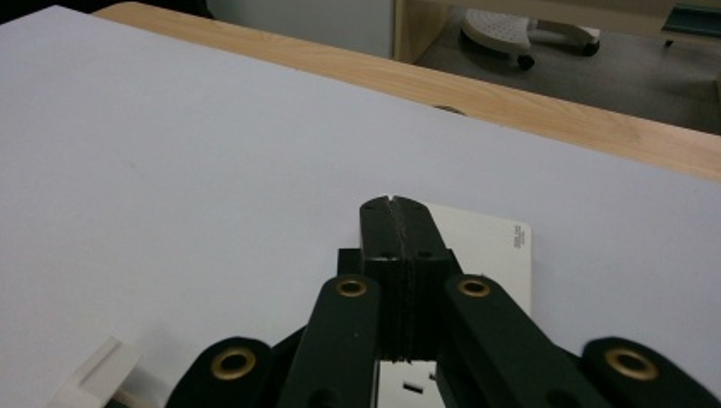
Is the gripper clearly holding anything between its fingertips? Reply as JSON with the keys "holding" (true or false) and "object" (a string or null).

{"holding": false, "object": null}

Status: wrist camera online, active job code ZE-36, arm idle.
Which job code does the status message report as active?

ZE-36

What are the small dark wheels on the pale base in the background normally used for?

Rolling it across the floor

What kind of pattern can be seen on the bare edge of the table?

Wood grain

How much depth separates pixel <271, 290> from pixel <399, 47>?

Relative to the camera, pixel <399, 47> is deeper than pixel <271, 290> by 120.6cm.

